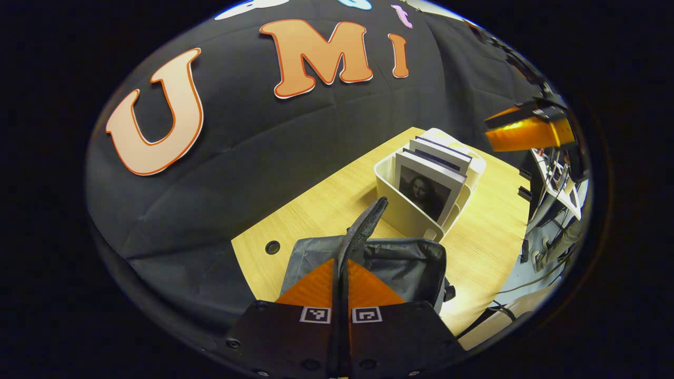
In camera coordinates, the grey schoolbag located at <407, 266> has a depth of 34cm.
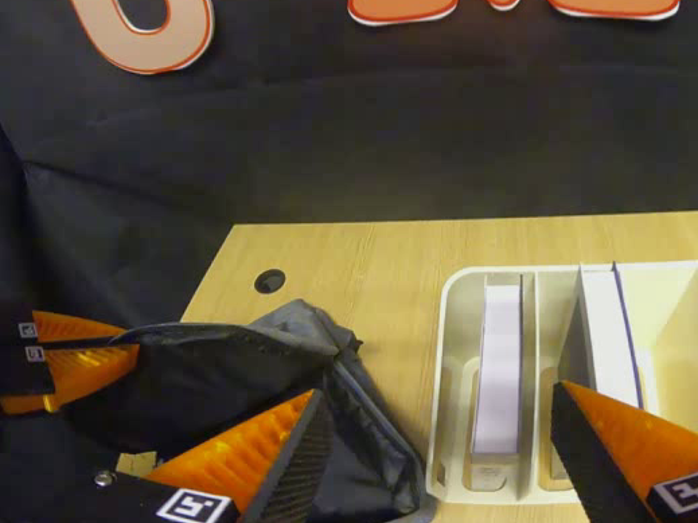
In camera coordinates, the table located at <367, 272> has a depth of 70cm.
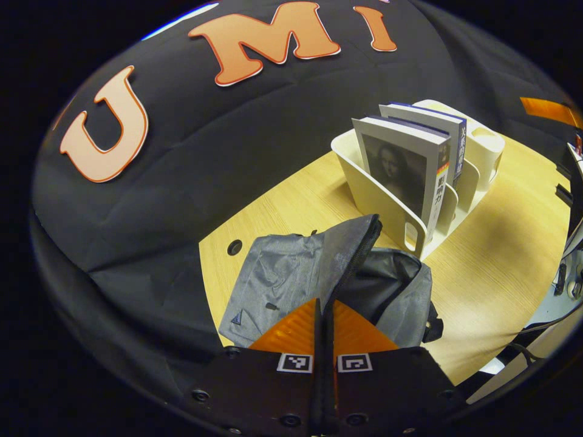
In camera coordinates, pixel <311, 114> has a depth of 50cm.
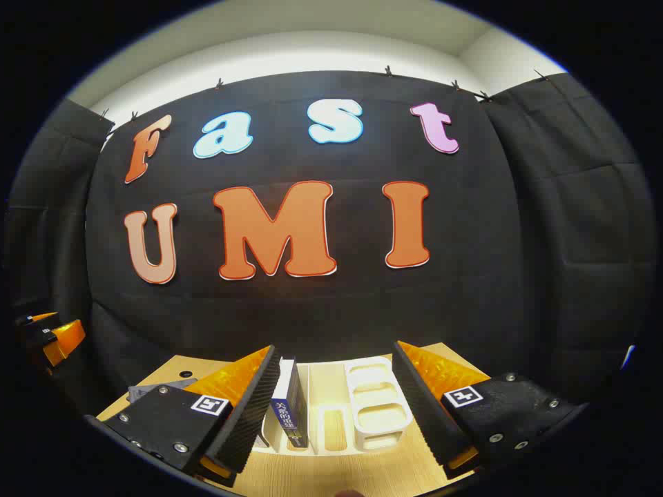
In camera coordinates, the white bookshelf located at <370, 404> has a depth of 31cm.
